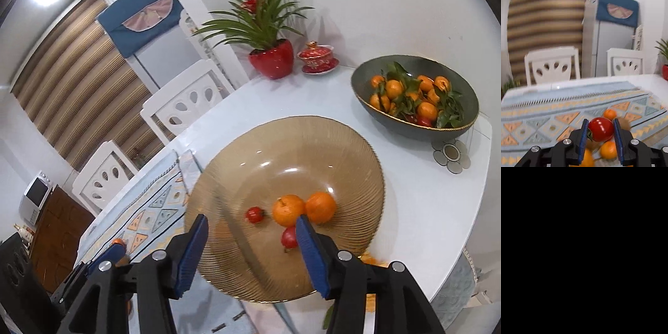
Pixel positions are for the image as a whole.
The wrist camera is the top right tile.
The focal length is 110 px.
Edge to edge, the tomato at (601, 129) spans 2.4 cm.
